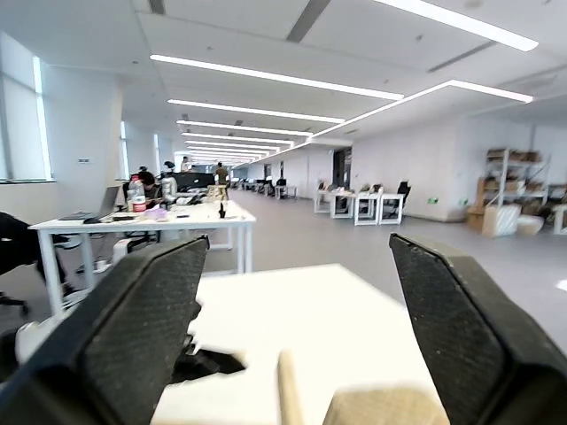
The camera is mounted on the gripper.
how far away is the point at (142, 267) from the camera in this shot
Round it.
It's about 7 centimeters away.
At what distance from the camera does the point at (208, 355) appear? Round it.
The camera is 33 centimeters from the point at (208, 355).
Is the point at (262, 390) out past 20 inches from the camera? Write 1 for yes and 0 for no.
0
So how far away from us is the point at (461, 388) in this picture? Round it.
6 centimeters from the camera.
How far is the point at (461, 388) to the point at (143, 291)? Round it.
I'd say 8 centimeters.
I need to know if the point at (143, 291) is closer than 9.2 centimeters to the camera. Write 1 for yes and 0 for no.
1
